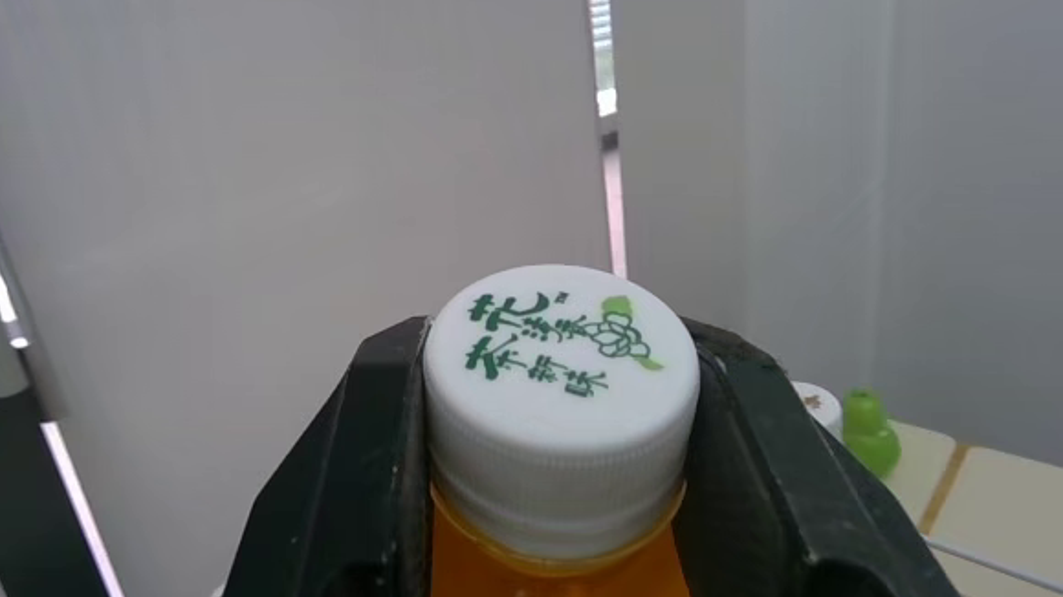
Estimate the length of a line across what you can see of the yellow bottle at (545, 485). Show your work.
Real size ≈ 2.7 cm
Edges: (435, 486), (683, 484)
Apparent size = √((683 - 435)² + (486 - 484)²) = 248 px
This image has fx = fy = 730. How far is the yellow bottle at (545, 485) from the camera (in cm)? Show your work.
Distance = focal length · real size / apparent size = 730 · 2.7 / 248 = 7.9 cm
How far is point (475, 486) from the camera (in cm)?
7.5
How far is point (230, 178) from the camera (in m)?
0.666
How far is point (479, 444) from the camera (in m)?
0.072
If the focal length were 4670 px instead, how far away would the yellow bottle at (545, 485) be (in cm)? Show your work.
Distance = focal length · real size / apparent size = 4670 · 2.7 / 248 = 50.8 cm
